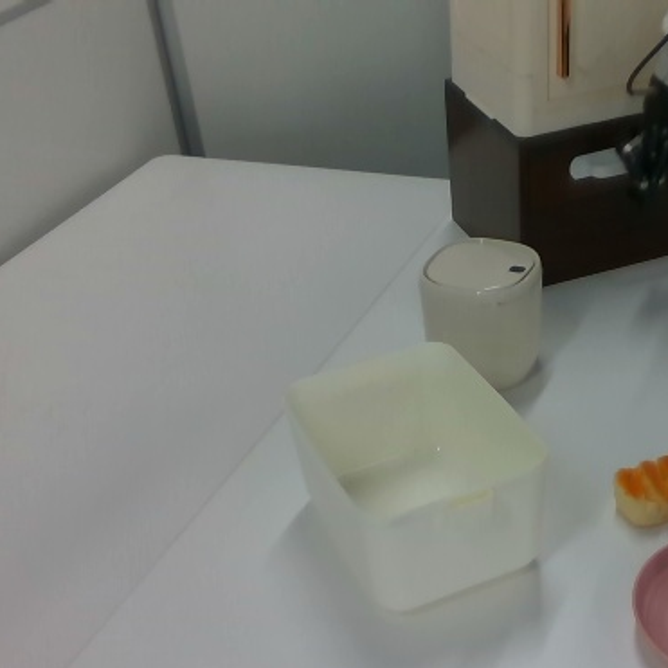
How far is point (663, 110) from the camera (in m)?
1.260
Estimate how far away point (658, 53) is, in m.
1.223
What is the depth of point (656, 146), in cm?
131.2
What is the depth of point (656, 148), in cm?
131.5
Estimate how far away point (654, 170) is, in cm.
134.5
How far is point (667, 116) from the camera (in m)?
1.261
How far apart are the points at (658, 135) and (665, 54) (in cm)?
10.9
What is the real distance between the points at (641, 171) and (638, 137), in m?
0.049
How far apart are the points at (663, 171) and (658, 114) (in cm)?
10.5
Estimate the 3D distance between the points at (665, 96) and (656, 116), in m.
0.029
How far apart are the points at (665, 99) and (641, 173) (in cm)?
10.9
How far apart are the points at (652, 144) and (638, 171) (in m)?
0.038
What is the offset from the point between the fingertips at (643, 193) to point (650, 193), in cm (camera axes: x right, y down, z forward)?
0.8, 0.2, -0.7
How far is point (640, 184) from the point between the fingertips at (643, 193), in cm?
2.5
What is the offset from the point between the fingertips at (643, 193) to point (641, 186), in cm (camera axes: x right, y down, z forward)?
-0.7, -0.4, -2.5
